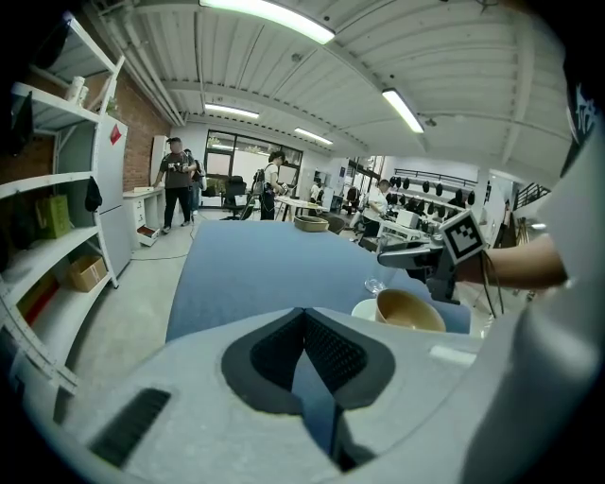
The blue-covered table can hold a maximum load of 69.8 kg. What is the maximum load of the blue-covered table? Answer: The blue-covered table can hold up to 69.8 kg.
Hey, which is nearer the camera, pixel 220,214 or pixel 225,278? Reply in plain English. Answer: Pixel 225,278, I think.
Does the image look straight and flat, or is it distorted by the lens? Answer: It is distorted by a wide fisheye lens, with curved lines and dark corners.
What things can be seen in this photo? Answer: There is a blue-topped table with bowls and a clear glass, white shelves with boxes, several people, office chairs, ceiling lights and black gripper fingers.
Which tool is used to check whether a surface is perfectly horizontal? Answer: A spirit level
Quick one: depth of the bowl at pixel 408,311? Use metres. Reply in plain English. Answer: Looks like 0.20 metres.
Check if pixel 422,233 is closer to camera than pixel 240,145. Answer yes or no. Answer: yes
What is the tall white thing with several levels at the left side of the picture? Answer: A shelving unit
